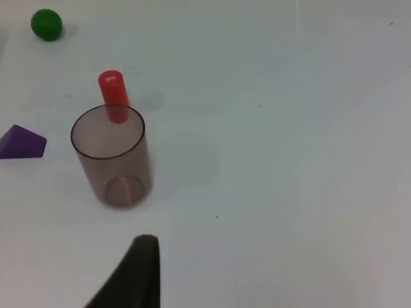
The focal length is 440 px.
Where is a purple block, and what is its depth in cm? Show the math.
Location: (19, 144)
Edge pixels: (19, 125), (20, 157)
Size in pixels = √((20 − 19)² + (157 − 125)²) = 32 px
Physical size ≈ 3.7 cm
Depth = focal length × physical size / size in pixels = 440 × 3.7 / 32 = 50.9 cm
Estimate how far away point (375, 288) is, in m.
0.388
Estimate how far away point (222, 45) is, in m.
0.637
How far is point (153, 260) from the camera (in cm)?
9.9
